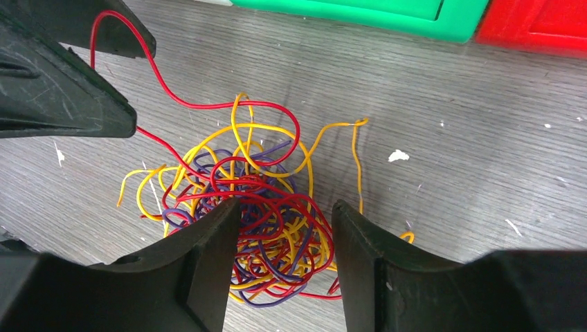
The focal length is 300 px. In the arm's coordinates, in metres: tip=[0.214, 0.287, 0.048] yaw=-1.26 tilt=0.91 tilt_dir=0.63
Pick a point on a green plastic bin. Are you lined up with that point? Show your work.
Green plastic bin: at (435, 19)
Spot straight below the gripper: (283, 205)
Gap right in the picture ≈ 0.067 m
Gap up in the picture ≈ 0.081 m
Picture right, in the arm's axes = (cos(yaw), sin(yaw)) = (cos(-1.26), sin(-1.26)) = (0.306, -0.952)
Picture up, in the arm's axes = (-sin(yaw), cos(yaw)) = (0.952, 0.306)
Move = gap right × picture right + gap up × picture up = 0.067 × (0.306, -0.952) + 0.081 × (0.952, 0.306) = (0.098, -0.039) m
Goal = tip + move = (0.214, 0.287) + (0.098, -0.039) = (0.312, 0.248) m
Distance to move = √(0.098² + (-0.039)²) = 0.105 m
Lined up (within 0.02 m)? 0.105 ≥ 0.02, so no
